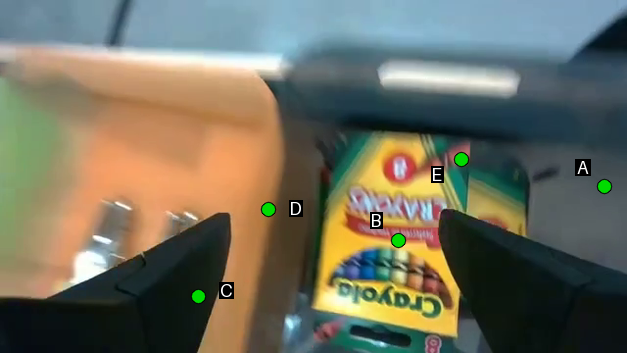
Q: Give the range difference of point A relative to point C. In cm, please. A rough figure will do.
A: 8 centimeters
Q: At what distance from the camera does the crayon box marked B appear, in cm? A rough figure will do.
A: 16 centimeters
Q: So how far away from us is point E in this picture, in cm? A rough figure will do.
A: 17 centimeters
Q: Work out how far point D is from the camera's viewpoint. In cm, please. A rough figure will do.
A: 15 centimeters
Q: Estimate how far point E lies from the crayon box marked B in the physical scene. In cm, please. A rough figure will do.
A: 5 centimeters
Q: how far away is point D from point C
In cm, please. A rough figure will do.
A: 7 centimeters
